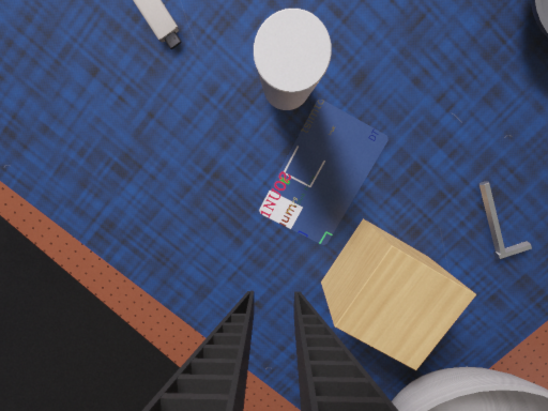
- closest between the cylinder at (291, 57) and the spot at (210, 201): The cylinder at (291, 57).
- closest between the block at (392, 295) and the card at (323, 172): The block.
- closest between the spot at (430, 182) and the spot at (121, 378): The spot at (430, 182).
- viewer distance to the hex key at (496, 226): 20.8 centimetres.
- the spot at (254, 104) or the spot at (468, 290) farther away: The spot at (254, 104).
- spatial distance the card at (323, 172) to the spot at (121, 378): 58.4 centimetres.
